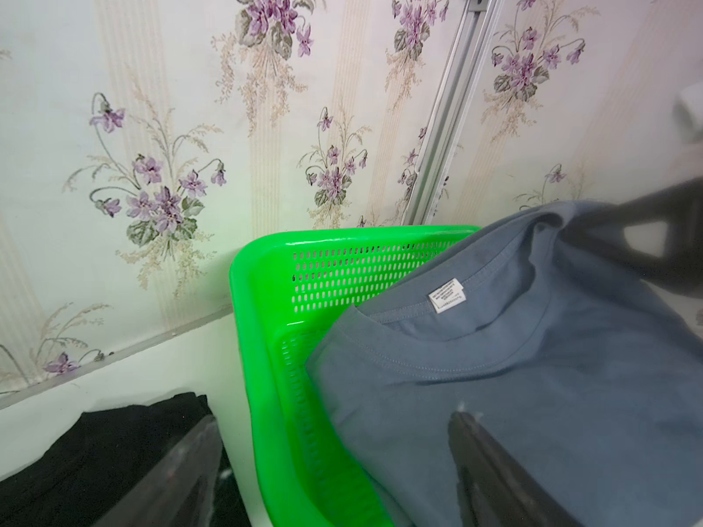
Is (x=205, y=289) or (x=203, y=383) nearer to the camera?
(x=203, y=383)

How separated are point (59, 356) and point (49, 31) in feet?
0.786

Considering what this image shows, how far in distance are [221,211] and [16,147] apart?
5.96 inches

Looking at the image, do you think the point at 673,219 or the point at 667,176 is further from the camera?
the point at 667,176

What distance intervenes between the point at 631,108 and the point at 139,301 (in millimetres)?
603

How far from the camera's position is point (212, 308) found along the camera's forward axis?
35.0 centimetres

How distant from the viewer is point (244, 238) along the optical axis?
1.130 feet

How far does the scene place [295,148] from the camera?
343 millimetres

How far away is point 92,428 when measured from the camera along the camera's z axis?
20.0 cm

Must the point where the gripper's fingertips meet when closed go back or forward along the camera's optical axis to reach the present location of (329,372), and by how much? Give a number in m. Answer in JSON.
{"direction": "forward", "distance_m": 0.132}

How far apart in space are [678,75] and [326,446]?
0.526 metres

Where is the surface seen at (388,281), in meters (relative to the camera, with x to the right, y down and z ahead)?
(0.044, 0.020, 0.365)

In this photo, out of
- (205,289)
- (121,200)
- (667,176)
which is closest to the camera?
(121,200)

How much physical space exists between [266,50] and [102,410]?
312 mm

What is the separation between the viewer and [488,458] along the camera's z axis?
0.247 ft

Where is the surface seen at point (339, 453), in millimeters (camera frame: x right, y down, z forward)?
(-10, 142, 238)

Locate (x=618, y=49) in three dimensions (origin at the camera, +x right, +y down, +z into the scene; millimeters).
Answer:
(323, -244, 370)

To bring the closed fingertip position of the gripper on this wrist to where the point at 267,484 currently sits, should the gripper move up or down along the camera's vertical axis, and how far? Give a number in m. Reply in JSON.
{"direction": "down", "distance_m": 0.042}

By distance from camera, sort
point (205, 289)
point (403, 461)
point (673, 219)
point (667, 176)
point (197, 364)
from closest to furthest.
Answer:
1. point (403, 461)
2. point (673, 219)
3. point (197, 364)
4. point (205, 289)
5. point (667, 176)

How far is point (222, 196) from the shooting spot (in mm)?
304

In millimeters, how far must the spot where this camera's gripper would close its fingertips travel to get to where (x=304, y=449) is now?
167

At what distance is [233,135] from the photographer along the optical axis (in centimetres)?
28.5

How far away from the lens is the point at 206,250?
315mm

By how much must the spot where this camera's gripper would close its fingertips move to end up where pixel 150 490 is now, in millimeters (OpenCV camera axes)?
(-40, -2, -32)

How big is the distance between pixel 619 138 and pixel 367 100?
32.6 centimetres

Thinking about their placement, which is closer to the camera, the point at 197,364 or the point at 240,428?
the point at 240,428

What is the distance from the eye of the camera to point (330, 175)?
15.85 inches
